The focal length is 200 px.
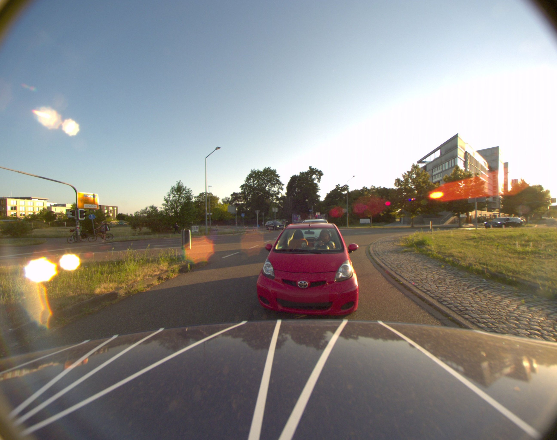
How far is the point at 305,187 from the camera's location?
47.7m

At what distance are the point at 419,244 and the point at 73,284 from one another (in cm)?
1253

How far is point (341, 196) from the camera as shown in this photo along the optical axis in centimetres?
7109

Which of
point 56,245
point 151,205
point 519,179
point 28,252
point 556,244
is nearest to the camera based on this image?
point 556,244

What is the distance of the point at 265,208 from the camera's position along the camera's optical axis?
66.9m

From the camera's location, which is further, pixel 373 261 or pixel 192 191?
pixel 192 191

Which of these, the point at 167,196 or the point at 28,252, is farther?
the point at 167,196

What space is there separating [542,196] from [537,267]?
72.2m

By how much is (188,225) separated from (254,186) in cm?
3807

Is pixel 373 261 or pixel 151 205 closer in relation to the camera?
pixel 373 261

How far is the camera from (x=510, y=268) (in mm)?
5043

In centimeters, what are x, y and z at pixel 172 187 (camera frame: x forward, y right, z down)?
(2940, -1612, -524)

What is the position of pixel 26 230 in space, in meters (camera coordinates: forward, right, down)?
(24.90, -32.26, 1.05)

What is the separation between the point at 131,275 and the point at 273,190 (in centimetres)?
6588

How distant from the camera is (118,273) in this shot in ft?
17.7

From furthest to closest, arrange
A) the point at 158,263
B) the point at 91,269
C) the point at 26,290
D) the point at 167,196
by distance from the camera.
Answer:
the point at 167,196 → the point at 158,263 → the point at 91,269 → the point at 26,290

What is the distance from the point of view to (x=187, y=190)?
29.7 m

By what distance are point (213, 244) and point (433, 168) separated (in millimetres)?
95784

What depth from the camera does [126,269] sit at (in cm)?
601

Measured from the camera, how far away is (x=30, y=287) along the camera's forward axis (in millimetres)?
4471

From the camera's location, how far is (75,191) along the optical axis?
17.8 metres

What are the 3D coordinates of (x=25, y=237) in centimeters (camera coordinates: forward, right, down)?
(2379, -3087, 183)

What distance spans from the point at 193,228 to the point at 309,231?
2959 centimetres
